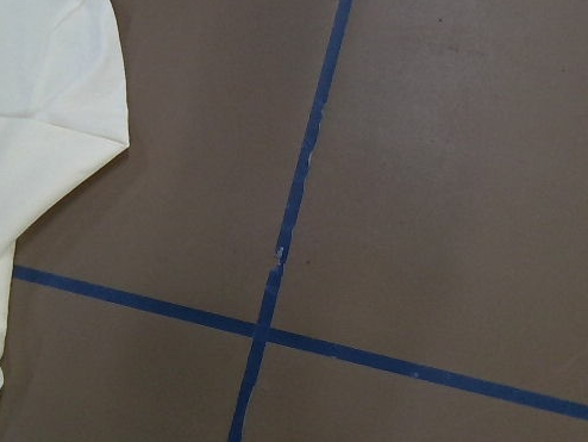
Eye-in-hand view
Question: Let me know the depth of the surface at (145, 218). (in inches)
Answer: Approx. 16.3 inches

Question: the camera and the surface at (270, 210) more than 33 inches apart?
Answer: No

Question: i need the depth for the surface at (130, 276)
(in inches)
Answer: Approx. 16.0 inches

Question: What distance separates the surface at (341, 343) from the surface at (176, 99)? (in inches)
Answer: Approx. 8.9 inches

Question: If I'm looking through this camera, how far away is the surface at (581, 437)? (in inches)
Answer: Approx. 14.8 inches

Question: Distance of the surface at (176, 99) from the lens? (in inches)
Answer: Approx. 17.0 inches

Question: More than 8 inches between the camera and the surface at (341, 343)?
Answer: Yes

